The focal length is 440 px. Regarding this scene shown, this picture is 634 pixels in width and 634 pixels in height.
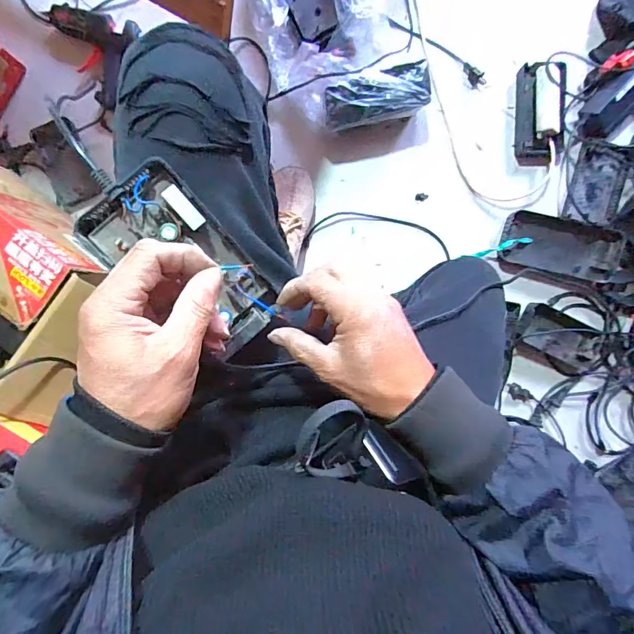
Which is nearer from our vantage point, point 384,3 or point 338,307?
point 338,307

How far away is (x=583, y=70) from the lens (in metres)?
0.800

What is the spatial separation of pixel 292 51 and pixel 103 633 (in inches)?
33.55

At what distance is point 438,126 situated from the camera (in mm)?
828

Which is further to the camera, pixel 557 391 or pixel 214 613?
pixel 557 391

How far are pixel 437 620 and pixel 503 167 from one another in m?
0.790

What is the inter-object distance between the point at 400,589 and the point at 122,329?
22.2cm

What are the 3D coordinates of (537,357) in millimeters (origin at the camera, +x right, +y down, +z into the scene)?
(437, 81, 872)

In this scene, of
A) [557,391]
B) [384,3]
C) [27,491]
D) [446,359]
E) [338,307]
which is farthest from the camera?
[557,391]

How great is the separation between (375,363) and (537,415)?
2.330ft

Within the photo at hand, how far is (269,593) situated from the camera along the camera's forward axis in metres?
0.235

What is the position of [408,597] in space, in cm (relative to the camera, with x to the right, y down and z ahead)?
(5.3, 16.4, 25.5)

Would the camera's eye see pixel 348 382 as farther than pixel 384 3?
No

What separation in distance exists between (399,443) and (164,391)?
18.1 centimetres

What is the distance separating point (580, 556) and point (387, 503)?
12.4cm

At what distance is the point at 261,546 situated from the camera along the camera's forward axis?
25.0cm

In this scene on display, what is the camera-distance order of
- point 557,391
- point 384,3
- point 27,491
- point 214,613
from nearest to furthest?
point 214,613 < point 27,491 < point 384,3 < point 557,391

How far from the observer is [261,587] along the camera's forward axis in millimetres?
236

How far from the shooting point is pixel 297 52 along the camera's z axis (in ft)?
2.538

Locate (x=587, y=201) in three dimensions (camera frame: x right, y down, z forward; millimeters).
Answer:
(516, -220, 837)

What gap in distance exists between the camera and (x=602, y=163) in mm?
830

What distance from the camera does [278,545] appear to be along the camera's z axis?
0.253 m

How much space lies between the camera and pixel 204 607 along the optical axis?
227 mm
